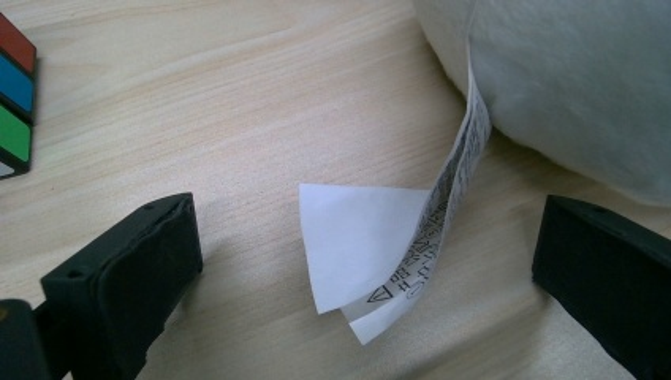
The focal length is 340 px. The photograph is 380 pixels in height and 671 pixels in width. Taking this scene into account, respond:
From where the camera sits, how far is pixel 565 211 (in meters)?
0.075

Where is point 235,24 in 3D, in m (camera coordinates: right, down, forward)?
(-0.041, -0.068, 0.140)

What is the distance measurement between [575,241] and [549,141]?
2.8cm

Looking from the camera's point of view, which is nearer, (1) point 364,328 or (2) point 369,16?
(1) point 364,328

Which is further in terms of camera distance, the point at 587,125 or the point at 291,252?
the point at 291,252

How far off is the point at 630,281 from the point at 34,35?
0.681 ft

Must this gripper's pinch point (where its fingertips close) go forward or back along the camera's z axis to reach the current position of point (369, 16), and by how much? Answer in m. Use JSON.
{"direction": "forward", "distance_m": 0.028}

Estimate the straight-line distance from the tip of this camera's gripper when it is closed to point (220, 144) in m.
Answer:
0.053

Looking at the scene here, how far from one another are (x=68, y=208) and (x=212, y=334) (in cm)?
6.1

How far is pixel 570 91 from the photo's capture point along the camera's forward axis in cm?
7.4

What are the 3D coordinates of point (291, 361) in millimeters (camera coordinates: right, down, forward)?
(-11, 43, 86)

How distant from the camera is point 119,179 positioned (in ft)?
0.355

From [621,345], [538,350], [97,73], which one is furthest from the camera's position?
[97,73]

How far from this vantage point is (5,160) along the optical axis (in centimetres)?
10.3

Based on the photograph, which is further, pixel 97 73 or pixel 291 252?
pixel 97 73

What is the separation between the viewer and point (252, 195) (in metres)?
0.105

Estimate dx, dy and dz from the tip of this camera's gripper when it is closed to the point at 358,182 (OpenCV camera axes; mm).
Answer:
(-2, -10, -6)

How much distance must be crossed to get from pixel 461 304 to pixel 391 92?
0.244 feet

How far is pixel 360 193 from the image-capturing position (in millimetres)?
105

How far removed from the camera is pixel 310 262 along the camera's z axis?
96mm

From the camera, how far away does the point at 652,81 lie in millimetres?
62

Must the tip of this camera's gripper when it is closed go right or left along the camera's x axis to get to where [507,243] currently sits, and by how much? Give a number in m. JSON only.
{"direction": "right", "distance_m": 0.040}

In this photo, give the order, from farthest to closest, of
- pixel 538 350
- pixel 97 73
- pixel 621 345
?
pixel 97 73 > pixel 538 350 > pixel 621 345

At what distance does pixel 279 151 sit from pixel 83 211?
6.2cm

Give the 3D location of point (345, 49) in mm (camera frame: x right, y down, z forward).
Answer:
(4, -55, 133)

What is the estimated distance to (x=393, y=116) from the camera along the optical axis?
11.9 cm

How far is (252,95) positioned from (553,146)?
9.6cm
